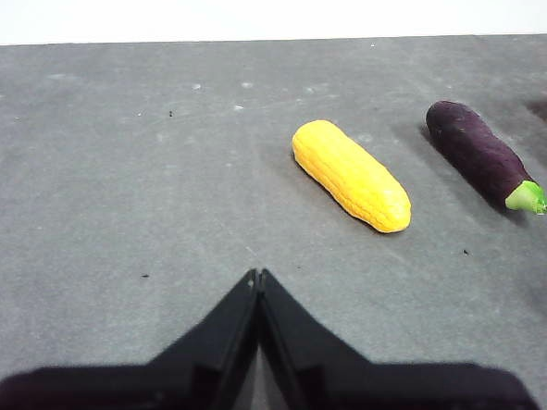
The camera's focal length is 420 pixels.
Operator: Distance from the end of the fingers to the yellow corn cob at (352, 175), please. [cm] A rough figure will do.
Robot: 20 centimetres
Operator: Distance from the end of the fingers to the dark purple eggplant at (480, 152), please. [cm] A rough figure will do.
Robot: 29 centimetres
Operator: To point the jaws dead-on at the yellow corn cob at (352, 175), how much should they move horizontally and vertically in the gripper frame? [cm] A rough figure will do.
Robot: right by 7 centimetres, down by 2 centimetres
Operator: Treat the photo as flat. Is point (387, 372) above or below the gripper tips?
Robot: below
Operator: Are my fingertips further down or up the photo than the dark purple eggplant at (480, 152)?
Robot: down
